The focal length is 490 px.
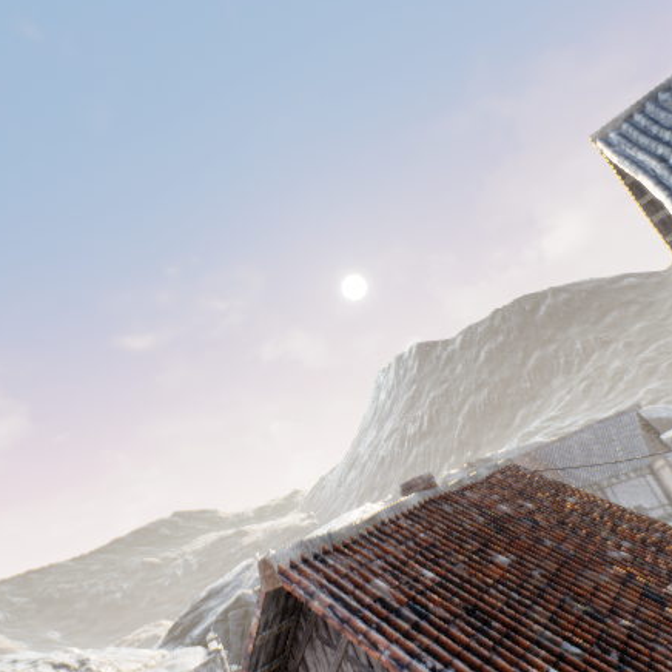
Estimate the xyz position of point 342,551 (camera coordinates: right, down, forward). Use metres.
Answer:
(0.06, 2.53, 5.69)

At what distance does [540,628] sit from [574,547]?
2.63m

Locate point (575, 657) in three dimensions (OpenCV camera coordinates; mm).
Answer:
(2323, 3159, 4892)

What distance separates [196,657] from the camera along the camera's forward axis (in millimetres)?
28760

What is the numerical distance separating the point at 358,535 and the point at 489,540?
2.01 meters

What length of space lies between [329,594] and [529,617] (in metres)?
2.24

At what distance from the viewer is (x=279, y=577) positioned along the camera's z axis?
16.3 feet

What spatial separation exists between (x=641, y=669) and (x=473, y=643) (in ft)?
5.78

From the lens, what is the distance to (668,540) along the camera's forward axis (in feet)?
28.7

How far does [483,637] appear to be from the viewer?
15.6 feet

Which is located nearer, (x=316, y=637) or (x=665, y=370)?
(x=316, y=637)

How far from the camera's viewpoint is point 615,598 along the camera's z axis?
6207 mm

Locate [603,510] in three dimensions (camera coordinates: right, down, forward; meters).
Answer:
(4.95, 3.30, 9.48)

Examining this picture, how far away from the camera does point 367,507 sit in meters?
48.8

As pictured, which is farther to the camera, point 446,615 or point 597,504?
point 597,504

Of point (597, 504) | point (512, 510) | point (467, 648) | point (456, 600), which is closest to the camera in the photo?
point (467, 648)

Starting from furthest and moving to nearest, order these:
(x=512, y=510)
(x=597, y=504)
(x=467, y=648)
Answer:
(x=597, y=504) > (x=512, y=510) > (x=467, y=648)

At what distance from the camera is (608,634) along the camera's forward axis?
5408 mm

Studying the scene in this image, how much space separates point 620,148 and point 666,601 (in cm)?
632

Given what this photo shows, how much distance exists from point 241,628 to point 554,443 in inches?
962

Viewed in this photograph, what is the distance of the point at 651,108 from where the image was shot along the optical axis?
777cm

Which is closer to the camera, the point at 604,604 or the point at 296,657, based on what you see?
the point at 296,657

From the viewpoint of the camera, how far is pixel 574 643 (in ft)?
16.7
